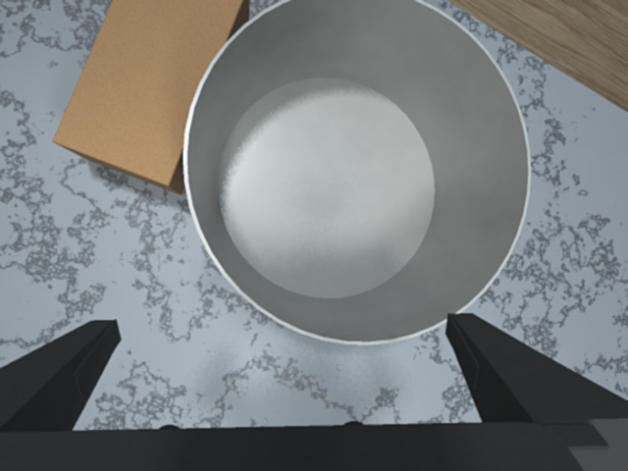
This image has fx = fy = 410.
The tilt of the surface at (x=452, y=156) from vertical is 9°.
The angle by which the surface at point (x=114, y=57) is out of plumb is 90°.
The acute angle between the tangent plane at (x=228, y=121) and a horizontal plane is 80°.
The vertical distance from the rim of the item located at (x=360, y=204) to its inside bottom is 0.112 m.
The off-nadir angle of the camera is 10°.
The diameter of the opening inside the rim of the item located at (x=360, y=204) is 0.219 m.
